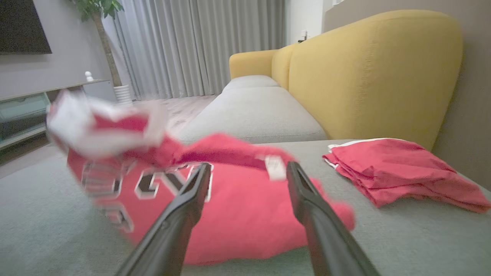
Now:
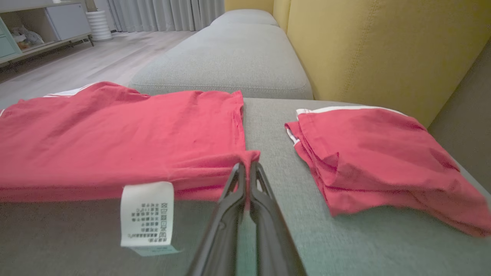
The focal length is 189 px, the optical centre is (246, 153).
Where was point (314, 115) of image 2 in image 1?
[343, 147]
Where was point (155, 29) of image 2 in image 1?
[170, 96]
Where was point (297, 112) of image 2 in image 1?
[329, 147]
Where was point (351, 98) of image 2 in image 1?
[360, 136]
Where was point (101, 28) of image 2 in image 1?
[125, 99]
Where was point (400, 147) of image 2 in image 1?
[410, 159]
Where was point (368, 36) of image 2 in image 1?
[364, 90]
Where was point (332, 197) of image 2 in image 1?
[375, 194]
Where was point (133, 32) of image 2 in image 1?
[151, 100]
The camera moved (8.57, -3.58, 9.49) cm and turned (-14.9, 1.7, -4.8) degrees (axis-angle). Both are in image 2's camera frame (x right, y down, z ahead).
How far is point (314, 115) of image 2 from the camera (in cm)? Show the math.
Match in image 1: (343, 147)
Lens distortion: small
Without the rotation = (343, 147) rotated by (14.9, -1.7, 4.8) degrees = (342, 105)
Parallax in x = 342 − 314 = 28 px
Pixels from centre = 342 − 246 = 96 px
Depth = (focal length × move right − pixels from centre × move ahead) ÷ parallax = (189 × 8.57 − 96 × 9.49) ÷ 28 = (1619.73 − 911.04) ÷ 28 = 708.69 ÷ 28 = 25.3 cm
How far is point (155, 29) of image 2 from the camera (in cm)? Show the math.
Match in image 1: (170, 96)
Lens distortion: small
Without the rotation = (170, 96) rotated by (14.9, -1.7, 4.8) degrees = (161, 27)
Parallax in x = 161 − 155 = 6 px, too small to triangulate
Depth by eye ≈ 314.0 cm
